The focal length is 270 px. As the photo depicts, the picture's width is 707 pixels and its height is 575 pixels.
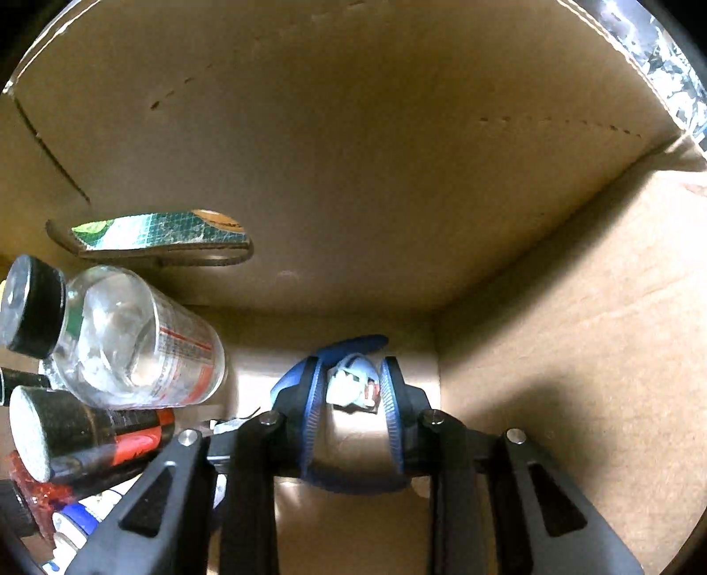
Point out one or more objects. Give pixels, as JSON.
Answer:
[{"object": "brown cardboard box", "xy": [553, 336]}]

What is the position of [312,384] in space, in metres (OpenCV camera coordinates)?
(-0.015, 0.033, 0.100)

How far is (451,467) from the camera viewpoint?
0.053 meters

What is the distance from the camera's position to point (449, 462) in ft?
0.182

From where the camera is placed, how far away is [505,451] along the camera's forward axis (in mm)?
58

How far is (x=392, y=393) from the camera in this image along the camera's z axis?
0.093 metres

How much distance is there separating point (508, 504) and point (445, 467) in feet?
0.074

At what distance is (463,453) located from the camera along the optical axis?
2.27 inches

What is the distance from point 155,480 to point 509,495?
92 millimetres

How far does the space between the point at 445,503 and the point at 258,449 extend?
48 millimetres

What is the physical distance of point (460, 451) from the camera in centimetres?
5.9

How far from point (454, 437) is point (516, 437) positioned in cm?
2.0

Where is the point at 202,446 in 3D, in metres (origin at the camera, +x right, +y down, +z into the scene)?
(-0.044, 0.044, 0.062)

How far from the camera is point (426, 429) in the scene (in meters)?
0.072

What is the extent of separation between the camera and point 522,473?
4.9 cm
